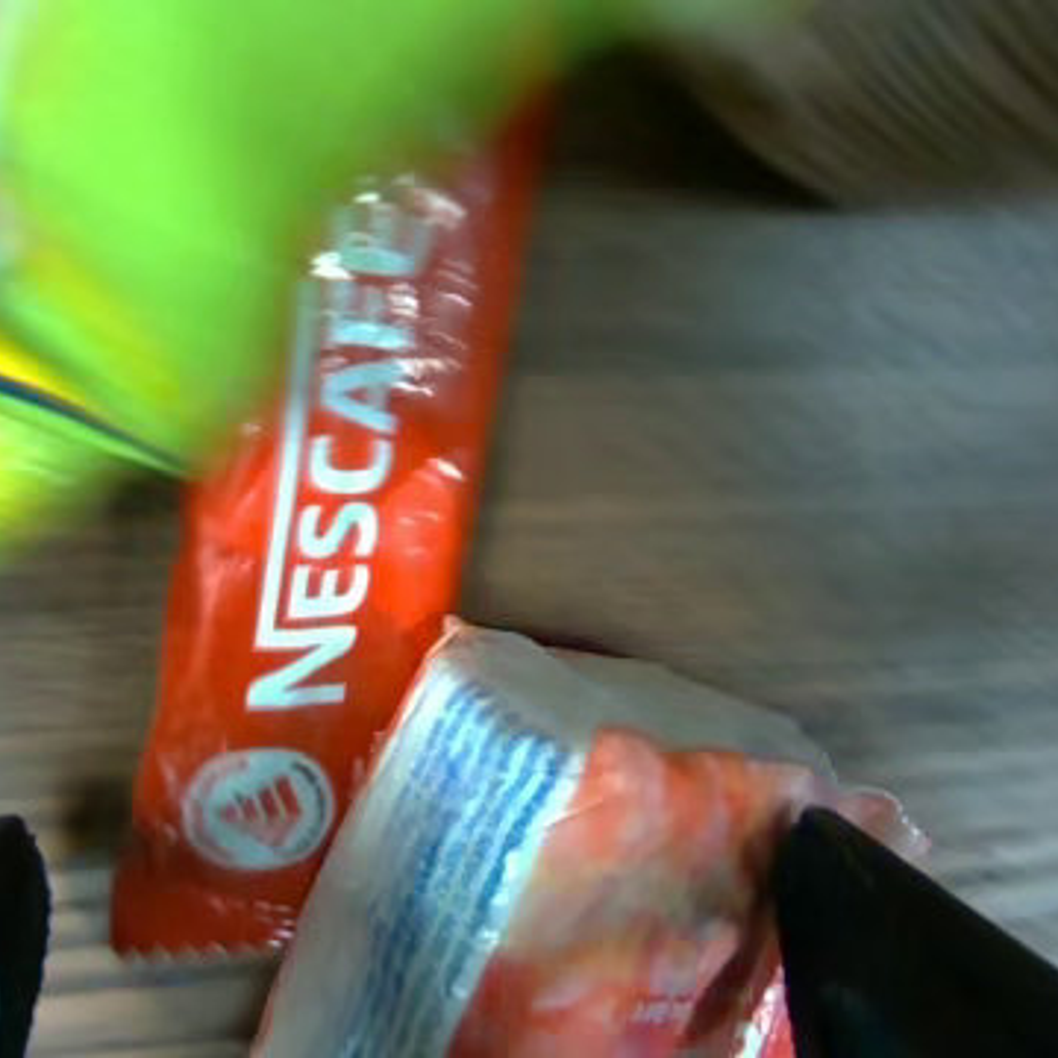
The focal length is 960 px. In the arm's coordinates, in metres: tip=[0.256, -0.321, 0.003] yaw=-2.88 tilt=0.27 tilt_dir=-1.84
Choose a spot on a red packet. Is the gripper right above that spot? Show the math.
Red packet: at (333, 512)
Going straight down, the gripper lands at: (409, 869)
Error right in the picture ~ -0.006 m
Error up in the picture ~ 0.035 m
Picture right, in the arm's axes = (cos(yaw), sin(yaw)) = (cos(-2.88), sin(-2.88)) = (-0.966, -0.259)
Picture up, in the arm's axes = (-sin(yaw), cos(yaw)) = (0.259, -0.966)
Move = error right * picture right + error up * picture up = -0.006 * (-0.966, -0.259) + 0.035 * (0.259, -0.966) = (0.015, -0.032) m
New position = tip + move = (0.256, -0.321) + (0.015, -0.032) = (0.271, -0.353) m
Distance to move = sqrt(0.015**2 + (-0.032)**2) = 0.035 m
Lined up (within 0.02 m)? 0.035 >= 0.02, so no
